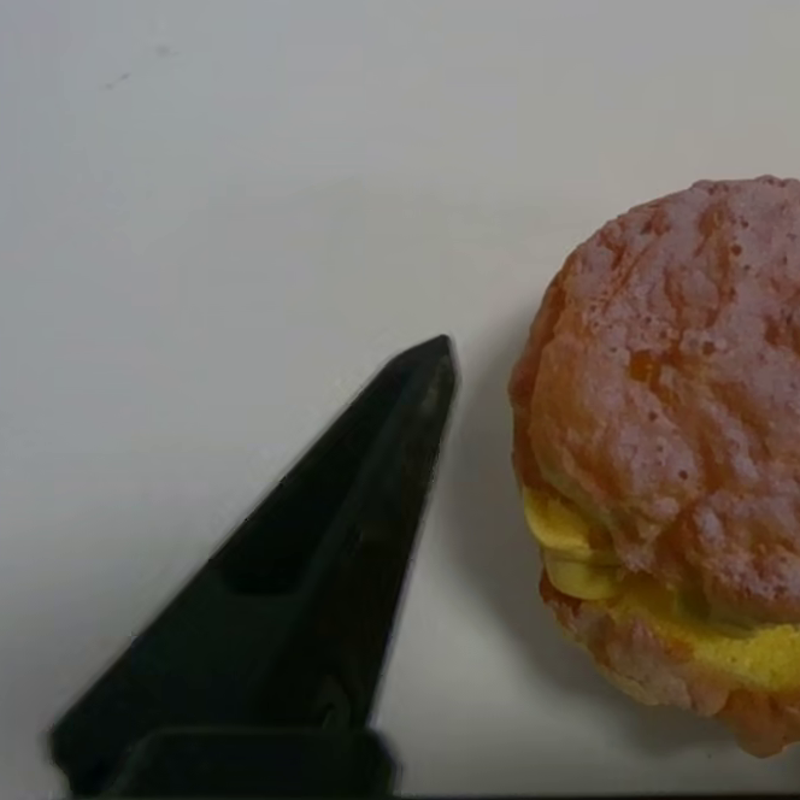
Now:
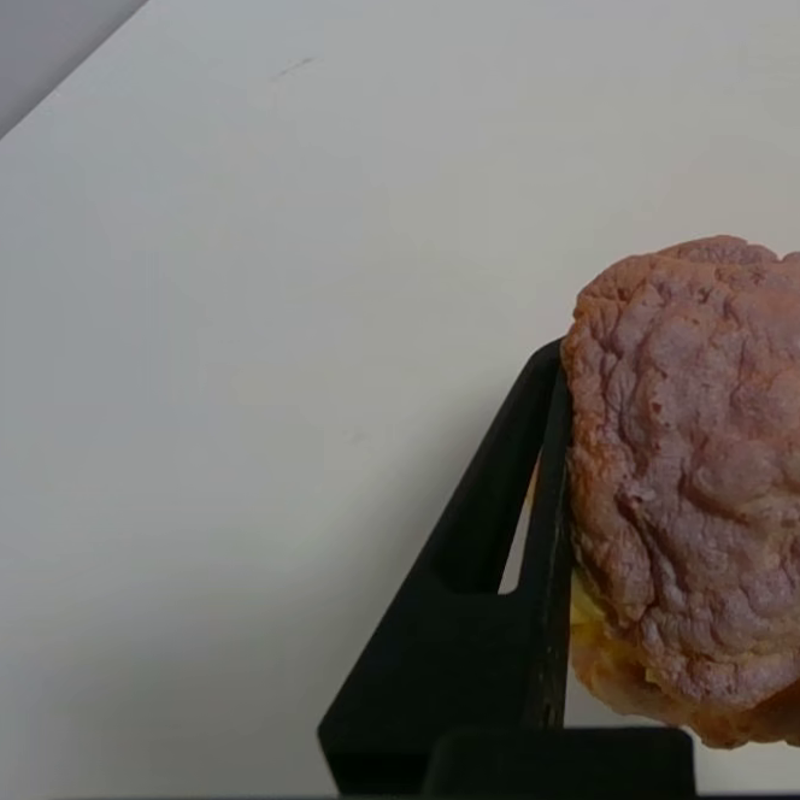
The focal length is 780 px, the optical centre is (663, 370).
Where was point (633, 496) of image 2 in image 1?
moved
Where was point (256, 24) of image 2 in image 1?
[80, 10]
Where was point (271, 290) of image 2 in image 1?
[109, 402]
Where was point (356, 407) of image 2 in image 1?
hidden
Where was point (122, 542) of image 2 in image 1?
out of view
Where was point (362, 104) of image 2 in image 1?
[236, 123]
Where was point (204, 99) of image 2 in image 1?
[6, 119]
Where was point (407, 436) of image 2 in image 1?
hidden
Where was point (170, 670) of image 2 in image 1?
out of view
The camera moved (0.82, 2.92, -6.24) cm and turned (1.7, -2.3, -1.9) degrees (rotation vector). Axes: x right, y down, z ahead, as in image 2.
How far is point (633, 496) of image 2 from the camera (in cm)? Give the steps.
Same point in image 1: it moved, so can't triangulate
Depth by eye ~ 9.2 cm
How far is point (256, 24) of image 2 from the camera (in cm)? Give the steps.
Same point in image 1: (80, 10)
Lens distortion: small
Without the rotation = (80, 10) rotated by (-1.7, 2.3, 1.9) degrees = (146, 29)
Parallax in x = 146 - 256 = -110 px
Pixels from centre = 146 - 663 = -517 px
Depth = (focal length * move right - pixels from centre * move ahead) / parallax = (780 * 0.82 - (-517) * (-6.24)) / (-110) = (639.6 - 3226.08) / (-110) = -2586.48 / (-110) = 23.5 cm
